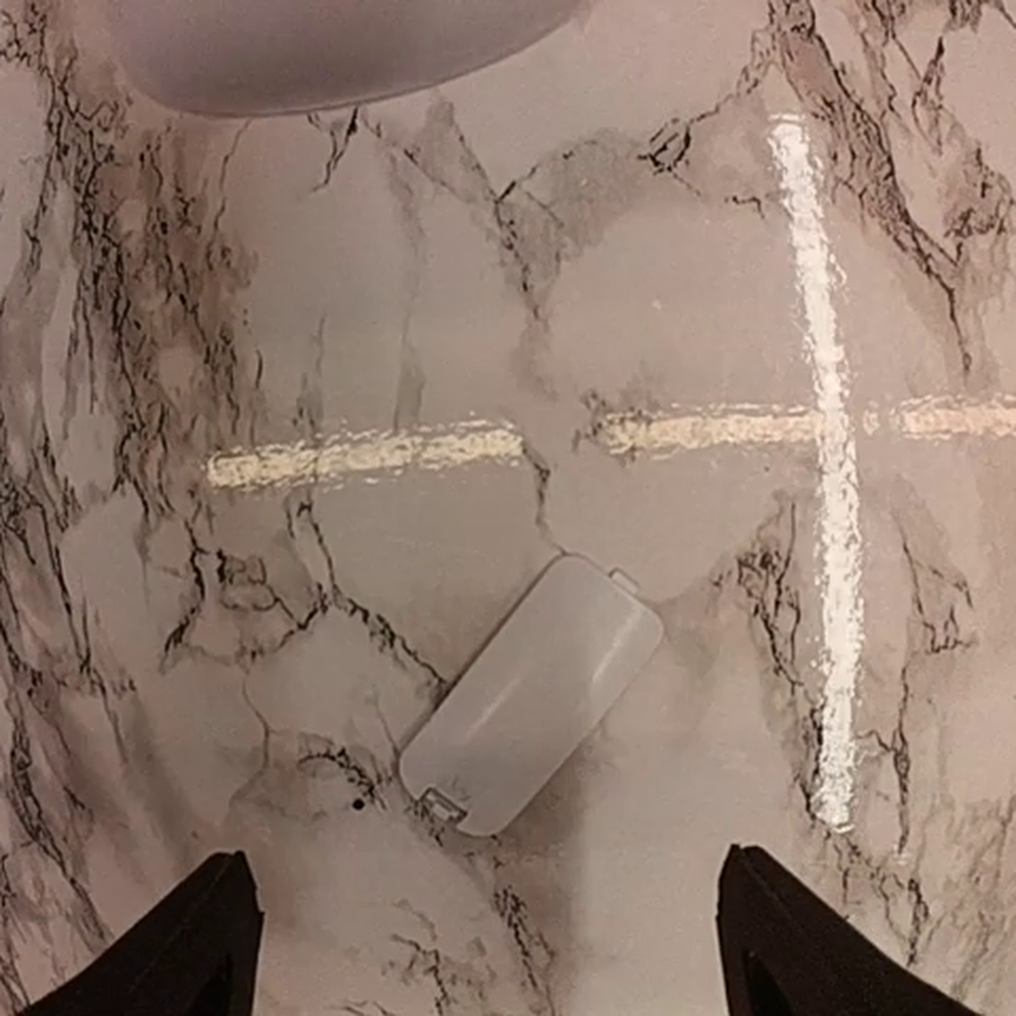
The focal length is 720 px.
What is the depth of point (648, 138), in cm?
13.2
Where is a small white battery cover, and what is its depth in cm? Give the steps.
Location: (581, 636)
Opposite edges: (479, 656), (584, 739)
Span in pixels = sqrt((584 - 479)**2 + (739 - 656)**2) = 134 px
Real span ~ 2.8 cm
Depth = focal length * real span / span in pixels = 720 * 2.8 / 134 = 15.0 cm
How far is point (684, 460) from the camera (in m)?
0.138
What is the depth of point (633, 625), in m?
0.140
